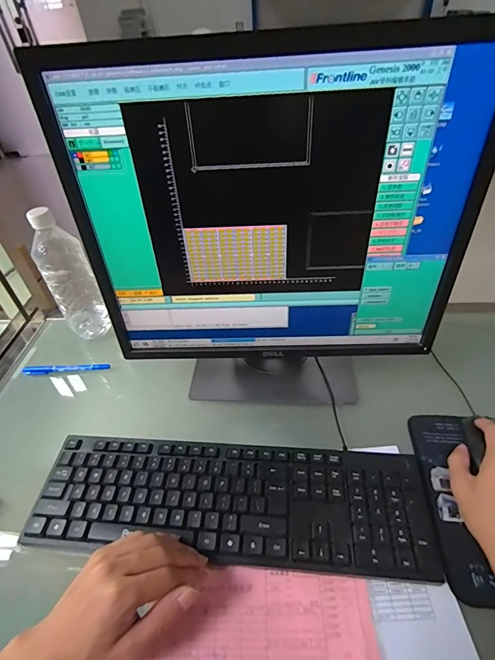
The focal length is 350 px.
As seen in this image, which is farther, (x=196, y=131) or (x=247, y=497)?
(x=247, y=497)

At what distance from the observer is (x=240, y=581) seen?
353mm

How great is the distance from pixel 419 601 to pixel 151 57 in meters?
0.533

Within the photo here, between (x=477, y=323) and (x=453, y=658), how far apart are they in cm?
46.5

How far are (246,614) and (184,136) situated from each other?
0.445 metres

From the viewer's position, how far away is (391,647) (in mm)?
313

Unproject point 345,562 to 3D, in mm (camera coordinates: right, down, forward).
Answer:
(95, 225, 344)

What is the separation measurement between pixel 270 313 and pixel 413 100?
9.66 inches

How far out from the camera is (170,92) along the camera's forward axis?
299 millimetres

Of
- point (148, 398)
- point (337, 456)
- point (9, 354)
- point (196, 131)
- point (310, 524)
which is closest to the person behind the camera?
point (196, 131)

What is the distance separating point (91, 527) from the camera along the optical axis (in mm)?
380

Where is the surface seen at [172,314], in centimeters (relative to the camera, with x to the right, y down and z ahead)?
(-9.3, -1.9, 43.6)

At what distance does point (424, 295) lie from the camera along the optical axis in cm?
40.9

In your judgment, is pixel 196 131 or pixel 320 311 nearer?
pixel 196 131

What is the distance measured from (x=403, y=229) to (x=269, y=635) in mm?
408

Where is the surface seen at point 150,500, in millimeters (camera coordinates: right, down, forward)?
(-108, 190, 395)

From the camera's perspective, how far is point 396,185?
1.104 ft

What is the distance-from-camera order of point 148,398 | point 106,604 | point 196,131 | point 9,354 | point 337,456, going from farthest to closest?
1. point 148,398
2. point 9,354
3. point 337,456
4. point 196,131
5. point 106,604

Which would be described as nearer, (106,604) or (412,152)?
(106,604)

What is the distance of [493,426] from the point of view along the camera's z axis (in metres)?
0.394

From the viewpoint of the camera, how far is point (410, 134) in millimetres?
309

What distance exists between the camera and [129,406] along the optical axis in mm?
755

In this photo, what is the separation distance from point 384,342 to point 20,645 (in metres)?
0.459
